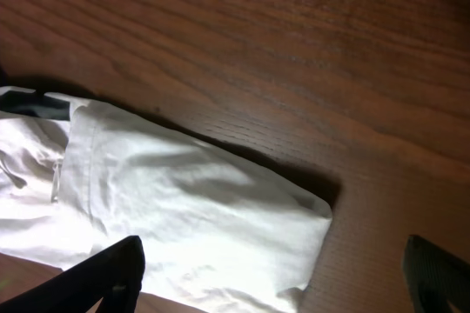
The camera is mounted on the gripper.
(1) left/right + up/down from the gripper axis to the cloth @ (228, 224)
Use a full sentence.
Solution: The in-plane displacement from the gripper axis to the cloth @ (228, 224) amounts to 0.036 m left and 0.078 m down.
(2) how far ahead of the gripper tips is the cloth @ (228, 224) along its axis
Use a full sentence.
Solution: The cloth @ (228, 224) lies ahead of the gripper tips, along the gripper axis, by 0.117 m.
